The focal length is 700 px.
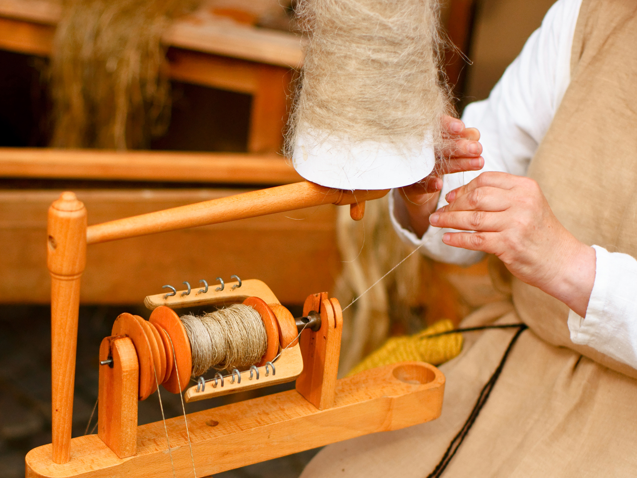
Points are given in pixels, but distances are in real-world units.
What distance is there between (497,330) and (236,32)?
3.71 ft

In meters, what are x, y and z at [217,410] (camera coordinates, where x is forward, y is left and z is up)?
(0.89, 0.13, -0.22)

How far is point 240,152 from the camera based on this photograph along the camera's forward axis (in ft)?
8.24

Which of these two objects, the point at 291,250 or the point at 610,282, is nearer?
the point at 610,282

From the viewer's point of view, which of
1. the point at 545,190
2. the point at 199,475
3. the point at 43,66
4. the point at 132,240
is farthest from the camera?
the point at 43,66

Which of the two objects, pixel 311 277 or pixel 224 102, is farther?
pixel 224 102

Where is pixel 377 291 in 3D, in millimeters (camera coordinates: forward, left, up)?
(1932, -162, -146)

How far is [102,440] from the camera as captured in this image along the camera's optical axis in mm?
803

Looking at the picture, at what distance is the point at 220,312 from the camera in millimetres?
839

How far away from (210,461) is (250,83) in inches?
49.9

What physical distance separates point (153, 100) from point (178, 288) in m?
0.64

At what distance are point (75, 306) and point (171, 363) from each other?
0.42 feet

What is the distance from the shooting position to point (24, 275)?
168cm

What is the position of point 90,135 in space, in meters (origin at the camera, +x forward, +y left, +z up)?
(2.08, 0.69, 0.31)

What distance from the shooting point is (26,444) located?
6.56 ft

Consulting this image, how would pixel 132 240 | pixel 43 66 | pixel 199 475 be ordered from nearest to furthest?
pixel 199 475 → pixel 132 240 → pixel 43 66

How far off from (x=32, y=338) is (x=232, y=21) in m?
1.41

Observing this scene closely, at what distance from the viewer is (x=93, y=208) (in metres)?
1.64

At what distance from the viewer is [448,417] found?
43.7 inches

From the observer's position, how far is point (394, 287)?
1.98m

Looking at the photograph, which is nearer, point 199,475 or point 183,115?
point 199,475

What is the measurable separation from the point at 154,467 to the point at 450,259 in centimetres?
67

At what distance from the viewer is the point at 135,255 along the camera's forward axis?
173 cm
